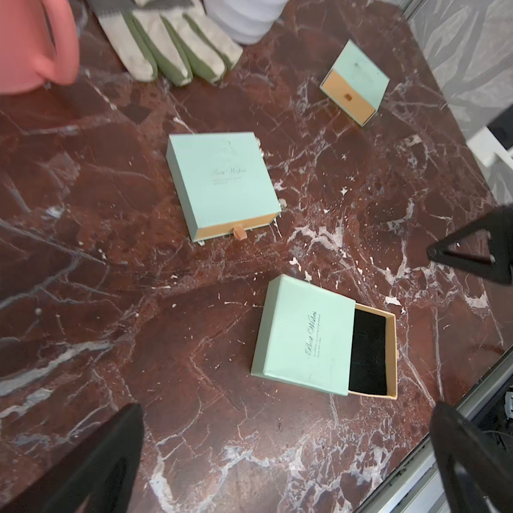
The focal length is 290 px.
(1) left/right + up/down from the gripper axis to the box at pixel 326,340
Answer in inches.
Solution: right by 1.6 inches, down by 4.5 inches
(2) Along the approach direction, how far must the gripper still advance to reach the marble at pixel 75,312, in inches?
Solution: approx. 4.9 inches
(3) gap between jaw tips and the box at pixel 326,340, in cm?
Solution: approx. 19.9 centimetres
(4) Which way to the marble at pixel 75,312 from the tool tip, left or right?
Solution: left
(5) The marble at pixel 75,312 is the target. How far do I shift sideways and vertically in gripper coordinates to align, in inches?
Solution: left by 6.7 inches, down by 2.2 inches
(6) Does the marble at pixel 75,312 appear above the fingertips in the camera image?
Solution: yes
